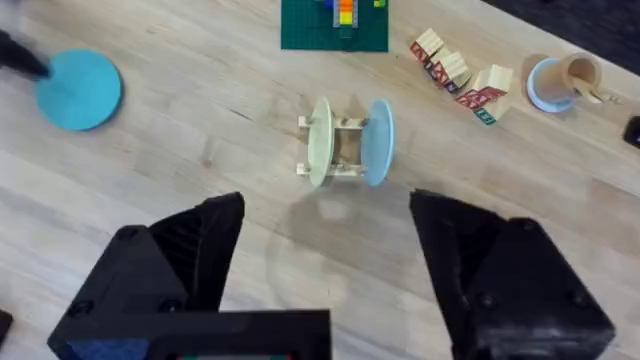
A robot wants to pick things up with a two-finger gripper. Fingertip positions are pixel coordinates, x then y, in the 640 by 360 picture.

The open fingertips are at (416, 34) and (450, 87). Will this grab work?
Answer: Yes

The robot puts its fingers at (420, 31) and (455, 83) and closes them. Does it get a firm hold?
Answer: Yes

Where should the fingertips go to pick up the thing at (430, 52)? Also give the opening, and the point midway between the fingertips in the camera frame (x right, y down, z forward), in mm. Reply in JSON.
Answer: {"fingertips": [[421, 73], [456, 47]], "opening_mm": 65, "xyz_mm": [164, -163, 523]}

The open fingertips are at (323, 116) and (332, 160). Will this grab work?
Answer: No

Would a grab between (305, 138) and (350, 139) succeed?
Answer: Yes

